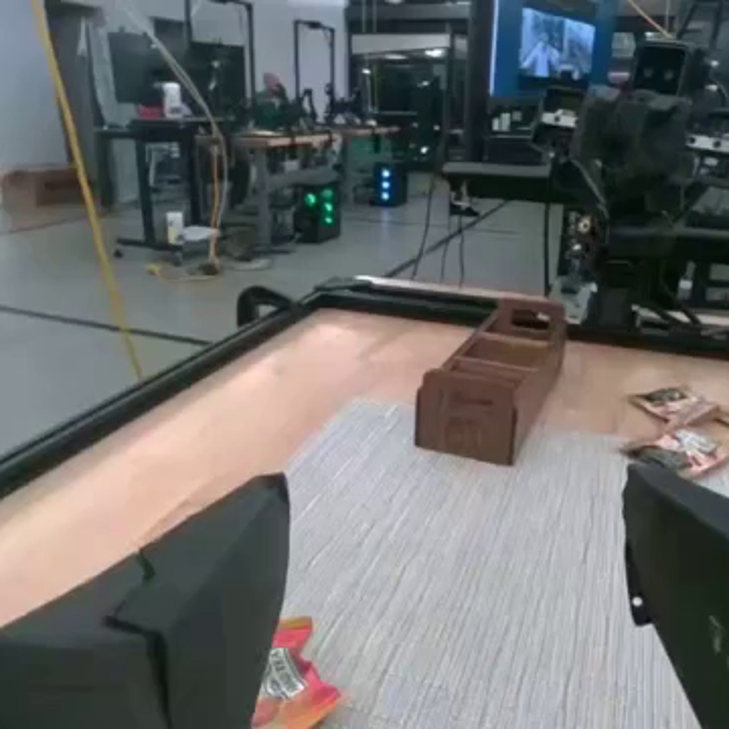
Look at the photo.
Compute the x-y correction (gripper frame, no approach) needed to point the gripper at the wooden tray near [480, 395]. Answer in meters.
right 0.057; down 0.132
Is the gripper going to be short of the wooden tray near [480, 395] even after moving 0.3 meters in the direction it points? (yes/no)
Yes
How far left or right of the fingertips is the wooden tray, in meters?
right 0.057
